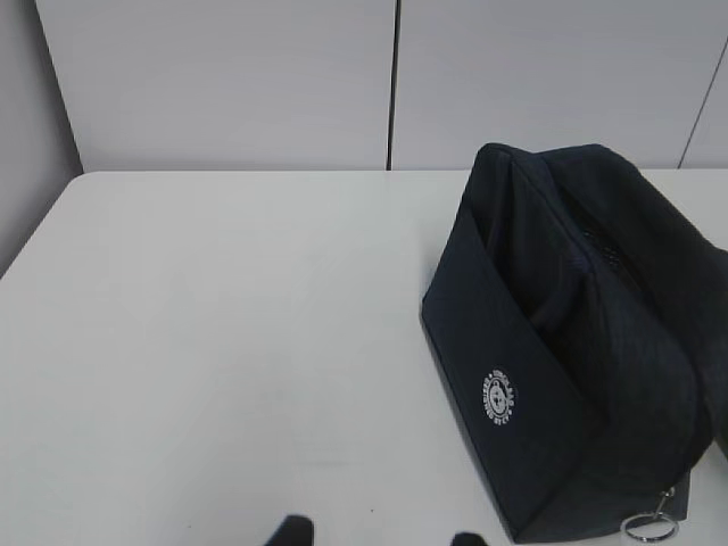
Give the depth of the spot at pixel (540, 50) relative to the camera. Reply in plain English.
In camera coordinates, the spot at pixel (540, 50) has a depth of 26.9in.
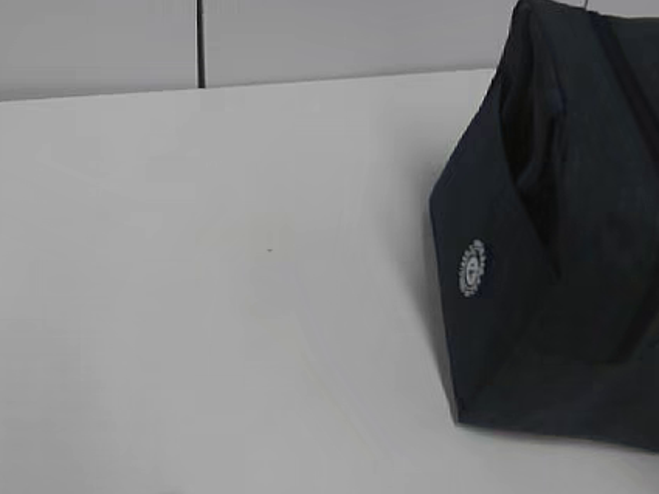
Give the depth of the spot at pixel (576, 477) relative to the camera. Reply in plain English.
In camera coordinates, the spot at pixel (576, 477) has a depth of 18.3in.
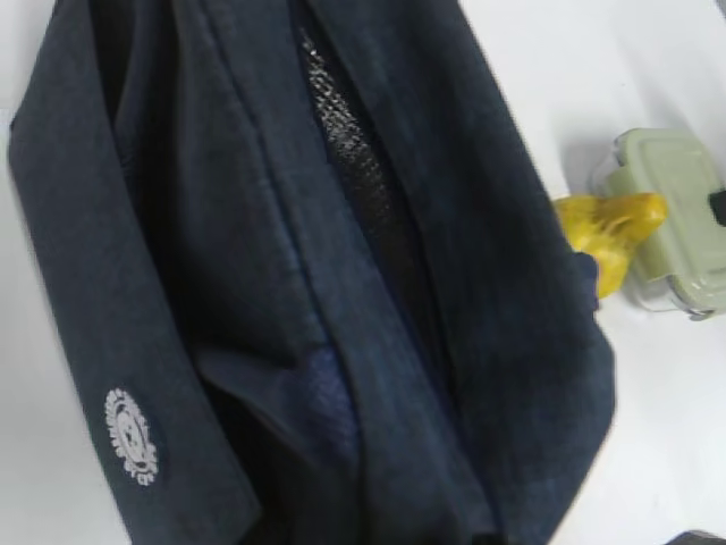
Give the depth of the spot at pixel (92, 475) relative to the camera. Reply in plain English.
In camera coordinates, the spot at pixel (92, 475) has a depth of 12.2in.
